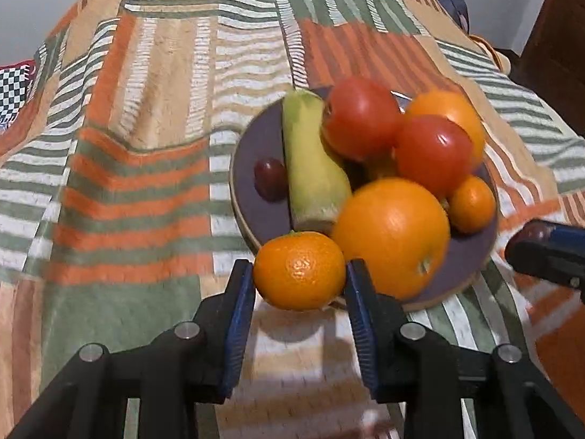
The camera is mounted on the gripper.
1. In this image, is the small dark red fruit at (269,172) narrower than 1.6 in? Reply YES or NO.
YES
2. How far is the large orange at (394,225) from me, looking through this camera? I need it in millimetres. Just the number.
142
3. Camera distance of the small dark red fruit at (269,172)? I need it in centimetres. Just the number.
20.3
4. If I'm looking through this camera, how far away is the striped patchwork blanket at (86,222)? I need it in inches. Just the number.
7.3
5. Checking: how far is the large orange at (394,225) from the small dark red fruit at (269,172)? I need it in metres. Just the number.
0.090
